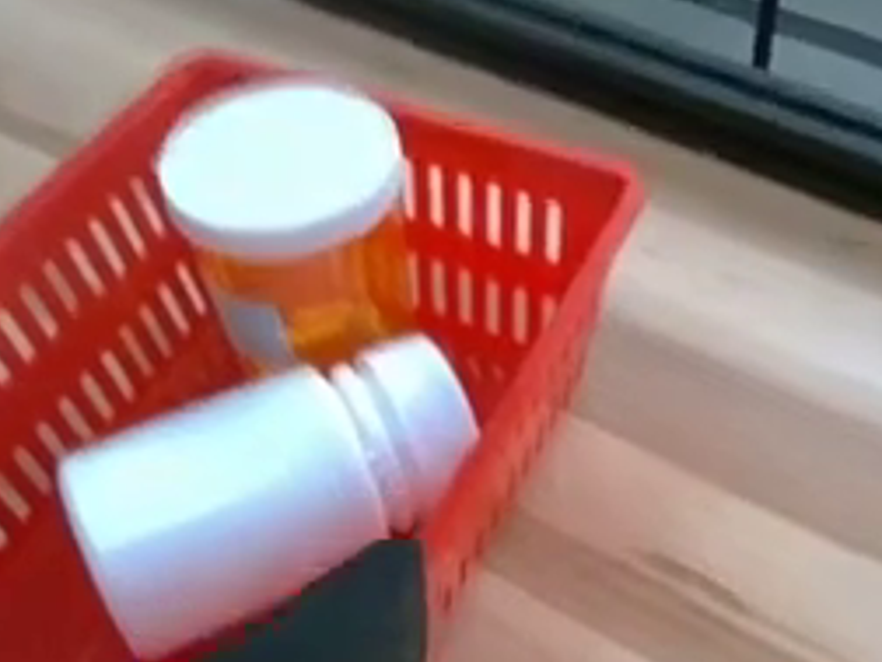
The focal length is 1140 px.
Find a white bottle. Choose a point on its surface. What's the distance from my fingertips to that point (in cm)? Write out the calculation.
Where the fingertips would meet: at (714, 577), depth ≈ 10.9 cm
White bottle: at (243, 492), depth ≈ 20.0 cm
Forward = object depth - fingertip depth = 20.0 - 10.9 = 9.1 cm
Right of the fingertips ≈ -7.4 cm
Down from the fingertips ≈ 0.1 cm
Distance = √(forward² + right² + down²) = √(9.1² + (-7.4)² + 0.1²) = 11.7 cm
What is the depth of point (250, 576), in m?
0.202
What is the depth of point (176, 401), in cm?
25.7
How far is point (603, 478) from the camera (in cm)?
25.0
